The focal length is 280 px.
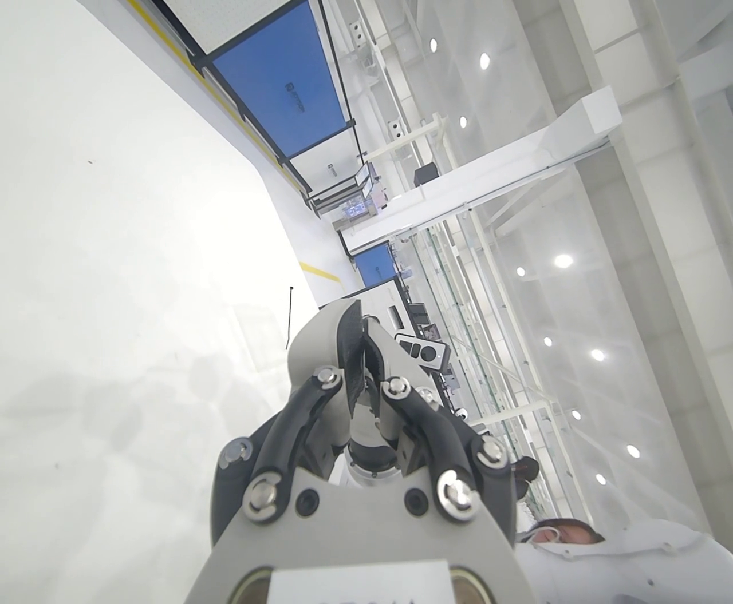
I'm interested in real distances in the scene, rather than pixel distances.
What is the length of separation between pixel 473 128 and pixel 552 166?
5.553 feet

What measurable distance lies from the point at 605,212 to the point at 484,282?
82.24 inches

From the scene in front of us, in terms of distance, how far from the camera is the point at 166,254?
25.7 cm

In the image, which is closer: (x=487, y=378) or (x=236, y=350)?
(x=236, y=350)

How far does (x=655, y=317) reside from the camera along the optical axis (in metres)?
2.567

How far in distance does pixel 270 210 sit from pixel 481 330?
503.8 cm

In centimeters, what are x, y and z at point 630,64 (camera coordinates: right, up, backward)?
(216.6, 208.1, -194.3)

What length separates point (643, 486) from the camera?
3.245 meters

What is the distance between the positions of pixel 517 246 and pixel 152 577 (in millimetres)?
4901

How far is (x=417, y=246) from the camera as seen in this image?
496.5 centimetres

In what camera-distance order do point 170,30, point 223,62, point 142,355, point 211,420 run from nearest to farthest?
point 142,355, point 211,420, point 170,30, point 223,62

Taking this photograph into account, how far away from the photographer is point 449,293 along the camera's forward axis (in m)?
4.993

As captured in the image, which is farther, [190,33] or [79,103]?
[190,33]

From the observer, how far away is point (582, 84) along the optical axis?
238.4 centimetres

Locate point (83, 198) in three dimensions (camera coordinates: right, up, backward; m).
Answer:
(-0.219, 0.095, -0.196)

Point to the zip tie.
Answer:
(289,318)

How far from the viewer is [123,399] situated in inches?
6.88

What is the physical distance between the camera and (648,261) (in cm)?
247.4
